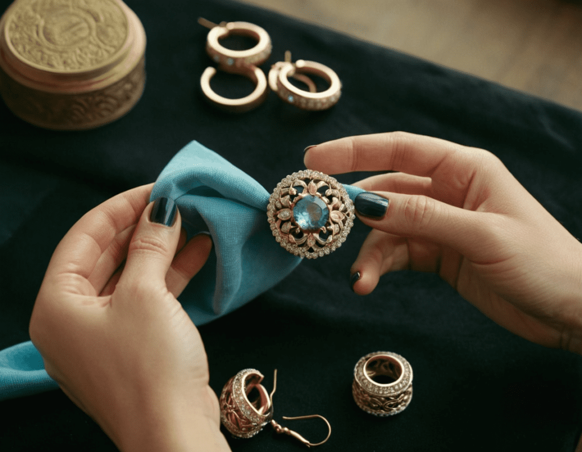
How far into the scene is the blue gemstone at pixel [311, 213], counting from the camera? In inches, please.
approx. 14.8 inches
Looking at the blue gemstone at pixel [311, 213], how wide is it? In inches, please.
approx. 0.7 inches
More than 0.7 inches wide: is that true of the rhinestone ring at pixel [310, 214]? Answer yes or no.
yes
